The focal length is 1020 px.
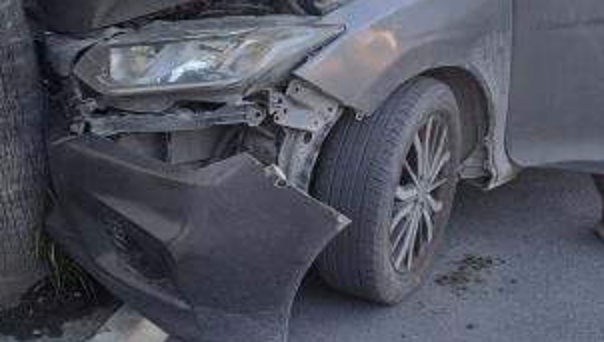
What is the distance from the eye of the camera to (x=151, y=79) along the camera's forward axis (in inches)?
112

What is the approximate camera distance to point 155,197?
2771 millimetres

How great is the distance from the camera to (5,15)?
300cm

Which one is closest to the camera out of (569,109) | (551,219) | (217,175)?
(217,175)

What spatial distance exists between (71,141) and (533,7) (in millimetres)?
1668

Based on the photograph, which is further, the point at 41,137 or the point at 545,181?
the point at 545,181

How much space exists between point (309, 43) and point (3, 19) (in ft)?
3.00

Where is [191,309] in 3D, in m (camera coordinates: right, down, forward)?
(-0.30, 0.38, 2.83)

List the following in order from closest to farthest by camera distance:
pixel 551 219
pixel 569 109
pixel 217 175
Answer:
pixel 217 175, pixel 569 109, pixel 551 219

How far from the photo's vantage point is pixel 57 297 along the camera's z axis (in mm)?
3268

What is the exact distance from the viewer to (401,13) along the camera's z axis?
312cm

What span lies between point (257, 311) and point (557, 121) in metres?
1.44

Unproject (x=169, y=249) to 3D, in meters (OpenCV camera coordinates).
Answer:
(-0.36, 0.21, 2.74)

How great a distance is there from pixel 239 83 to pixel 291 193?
0.33 m

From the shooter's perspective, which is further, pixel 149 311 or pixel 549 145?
pixel 549 145

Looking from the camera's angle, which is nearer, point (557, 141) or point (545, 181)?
point (557, 141)

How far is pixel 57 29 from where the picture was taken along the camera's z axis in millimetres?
3152

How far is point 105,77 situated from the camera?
9.43 feet

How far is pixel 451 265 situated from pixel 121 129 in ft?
5.05

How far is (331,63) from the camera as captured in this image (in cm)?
292

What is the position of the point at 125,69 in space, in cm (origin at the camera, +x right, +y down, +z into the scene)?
(-50, -29, 287)

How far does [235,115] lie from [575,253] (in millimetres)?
1746

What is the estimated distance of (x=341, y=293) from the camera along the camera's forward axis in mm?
3518
